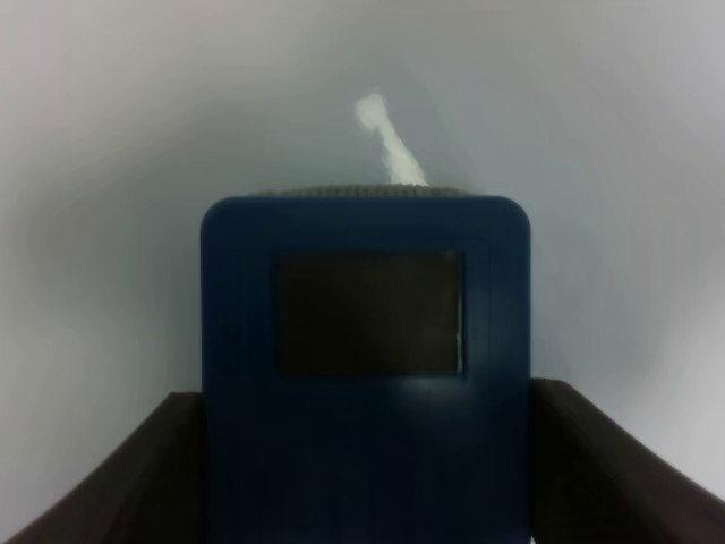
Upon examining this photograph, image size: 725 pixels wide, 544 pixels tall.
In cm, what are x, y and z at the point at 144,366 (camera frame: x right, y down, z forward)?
(-4.5, 1.9, 14.3)

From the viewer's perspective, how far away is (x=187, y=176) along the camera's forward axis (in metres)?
0.14

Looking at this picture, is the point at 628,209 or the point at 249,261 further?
the point at 628,209

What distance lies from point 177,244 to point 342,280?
0.05 metres

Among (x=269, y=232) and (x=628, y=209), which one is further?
(x=628, y=209)

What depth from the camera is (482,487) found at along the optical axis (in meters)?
0.11

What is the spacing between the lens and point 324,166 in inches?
5.52

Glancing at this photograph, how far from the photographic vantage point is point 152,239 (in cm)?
14.1

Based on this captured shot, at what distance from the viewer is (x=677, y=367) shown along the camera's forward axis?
0.473 feet

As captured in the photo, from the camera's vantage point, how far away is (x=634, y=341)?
0.14 metres

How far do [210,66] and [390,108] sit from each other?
3.7 centimetres

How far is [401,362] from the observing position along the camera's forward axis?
0.369 ft

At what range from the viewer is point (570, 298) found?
143mm

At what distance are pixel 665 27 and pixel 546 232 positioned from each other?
1.88 inches

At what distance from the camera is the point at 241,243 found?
11.1cm

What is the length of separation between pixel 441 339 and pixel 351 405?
0.72 inches

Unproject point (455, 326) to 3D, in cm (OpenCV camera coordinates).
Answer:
(1.6, 0.8, 11.3)

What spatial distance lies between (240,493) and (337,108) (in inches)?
3.01

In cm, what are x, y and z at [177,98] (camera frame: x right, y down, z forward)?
(-3.7, -3.6, 13.9)

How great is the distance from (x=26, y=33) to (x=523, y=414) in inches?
4.76
